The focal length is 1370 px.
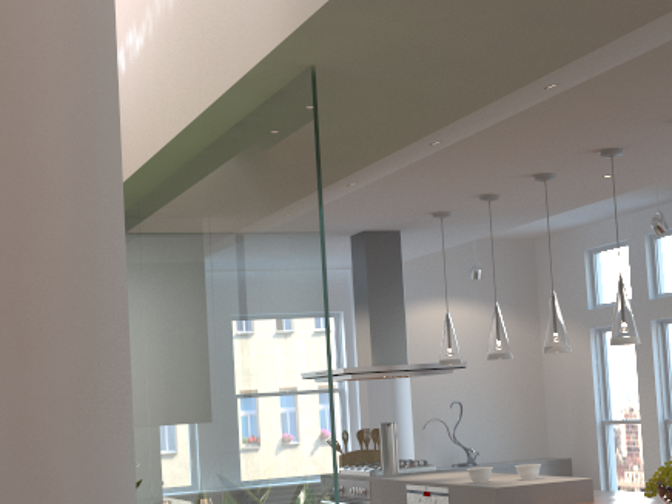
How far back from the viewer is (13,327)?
8.95 feet

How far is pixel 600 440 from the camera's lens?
37.3ft

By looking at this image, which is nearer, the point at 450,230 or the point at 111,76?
the point at 111,76

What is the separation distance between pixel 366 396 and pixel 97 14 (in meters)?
9.48

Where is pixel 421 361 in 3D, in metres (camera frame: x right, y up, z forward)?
(0.75, -0.95, 11.88)

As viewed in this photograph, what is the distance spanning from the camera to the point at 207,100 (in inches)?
169

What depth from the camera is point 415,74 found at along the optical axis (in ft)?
13.0

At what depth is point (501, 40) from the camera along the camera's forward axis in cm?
363

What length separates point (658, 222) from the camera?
867 centimetres

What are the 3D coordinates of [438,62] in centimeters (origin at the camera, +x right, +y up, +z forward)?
(29, 53, 384)

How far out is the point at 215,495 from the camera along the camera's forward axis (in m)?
4.90

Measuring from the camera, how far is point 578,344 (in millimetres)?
11631

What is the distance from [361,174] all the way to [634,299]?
528cm

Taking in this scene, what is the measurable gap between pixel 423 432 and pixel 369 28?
8628 millimetres

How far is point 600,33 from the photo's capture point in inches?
141

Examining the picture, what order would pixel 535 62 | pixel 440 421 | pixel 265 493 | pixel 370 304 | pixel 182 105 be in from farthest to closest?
pixel 440 421, pixel 370 304, pixel 182 105, pixel 265 493, pixel 535 62

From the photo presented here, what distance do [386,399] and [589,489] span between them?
4.86 metres

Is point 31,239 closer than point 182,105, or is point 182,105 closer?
point 31,239

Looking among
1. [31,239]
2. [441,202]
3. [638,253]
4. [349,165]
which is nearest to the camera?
[31,239]

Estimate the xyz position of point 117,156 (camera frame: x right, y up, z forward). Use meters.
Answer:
(-0.45, 0.20, 2.90)

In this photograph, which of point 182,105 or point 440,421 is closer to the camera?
point 182,105

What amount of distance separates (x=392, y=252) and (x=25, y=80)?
6.93 m

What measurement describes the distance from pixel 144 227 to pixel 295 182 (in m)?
2.11
